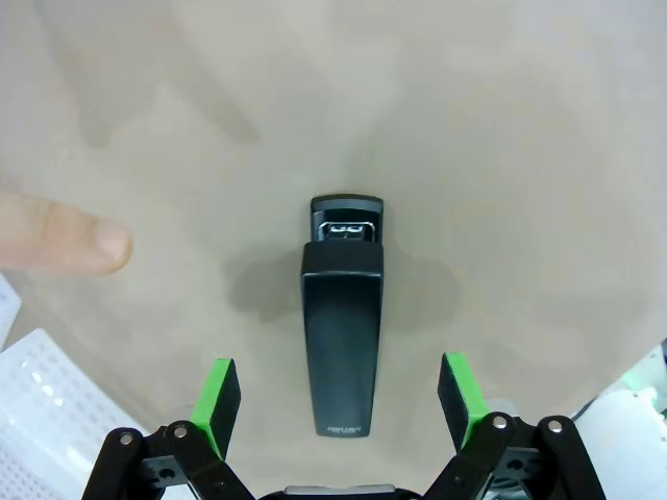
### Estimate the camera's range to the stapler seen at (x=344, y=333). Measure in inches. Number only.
5.4

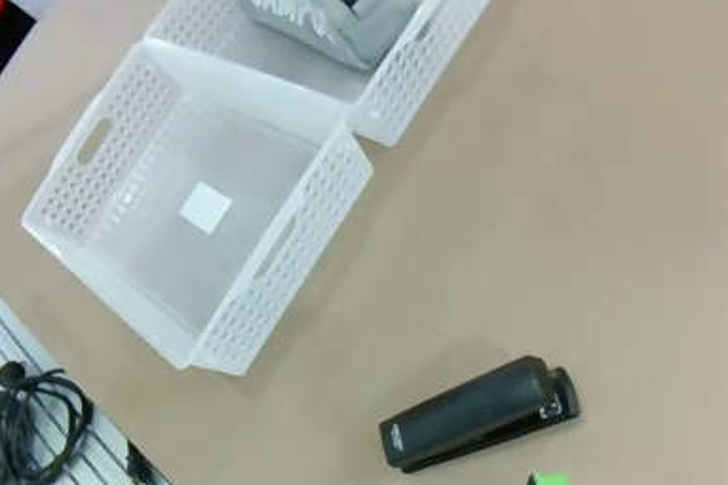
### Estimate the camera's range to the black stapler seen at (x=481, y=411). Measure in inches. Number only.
15.0

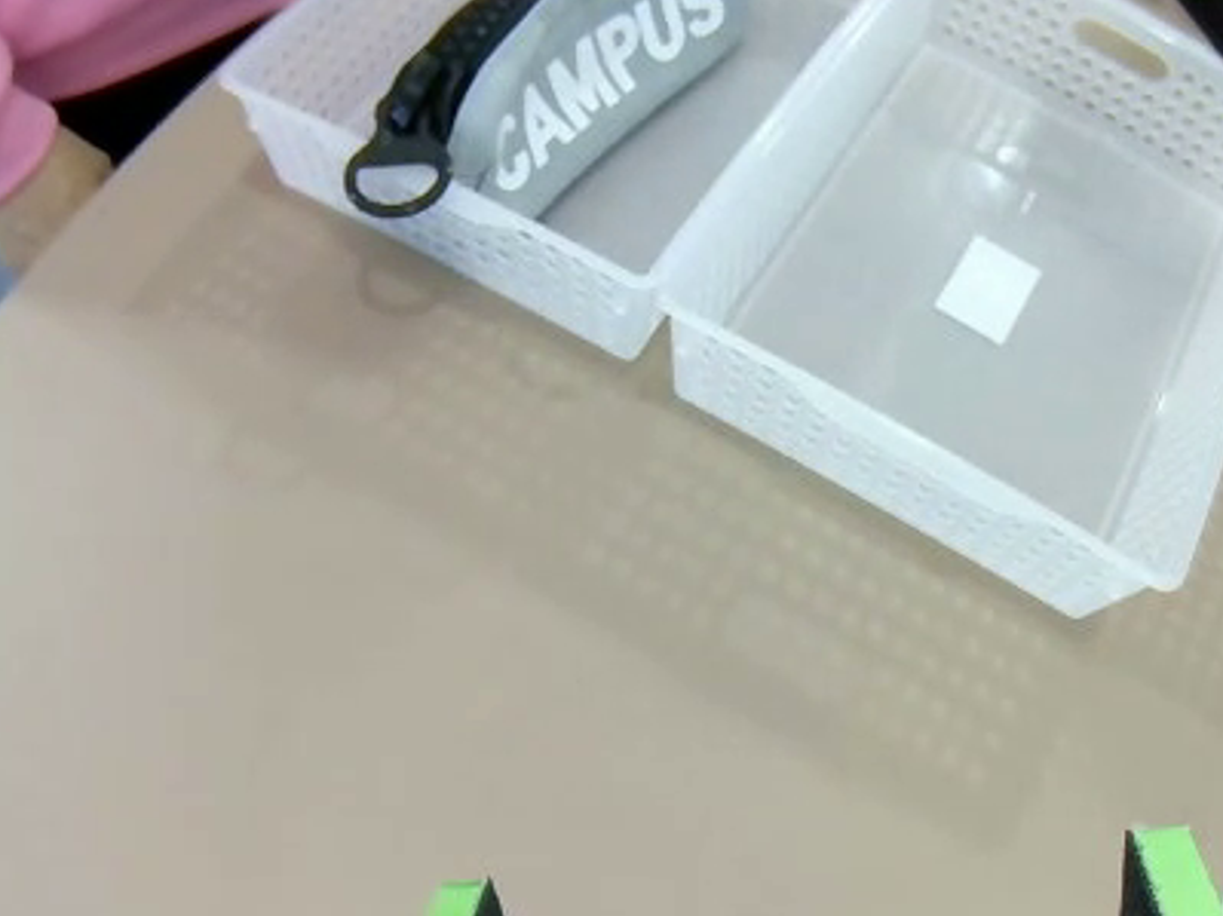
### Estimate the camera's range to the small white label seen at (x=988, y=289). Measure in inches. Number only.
19.2

